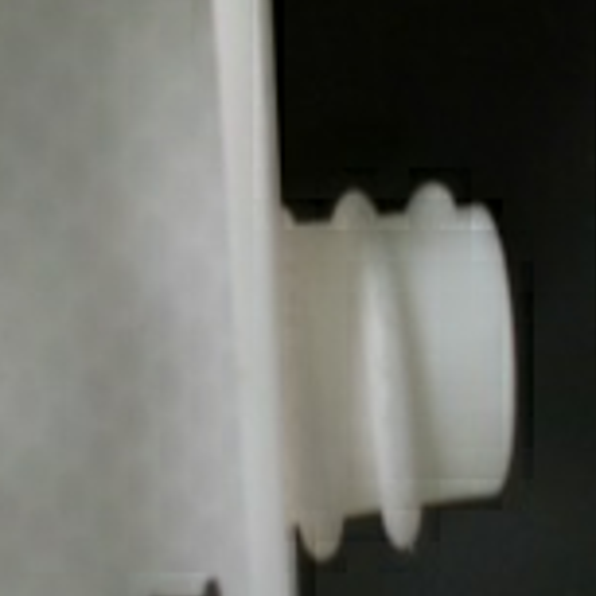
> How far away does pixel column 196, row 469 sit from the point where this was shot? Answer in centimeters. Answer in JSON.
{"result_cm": 10.7}
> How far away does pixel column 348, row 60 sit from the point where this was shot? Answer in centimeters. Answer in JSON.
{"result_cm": 9.7}
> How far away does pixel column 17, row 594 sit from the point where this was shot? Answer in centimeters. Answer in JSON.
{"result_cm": 11.0}
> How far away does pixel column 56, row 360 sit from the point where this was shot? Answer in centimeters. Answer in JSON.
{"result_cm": 10.3}
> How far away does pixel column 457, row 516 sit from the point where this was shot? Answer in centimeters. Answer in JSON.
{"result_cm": 11.1}
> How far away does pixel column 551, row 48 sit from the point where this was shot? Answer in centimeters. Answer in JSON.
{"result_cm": 9.8}
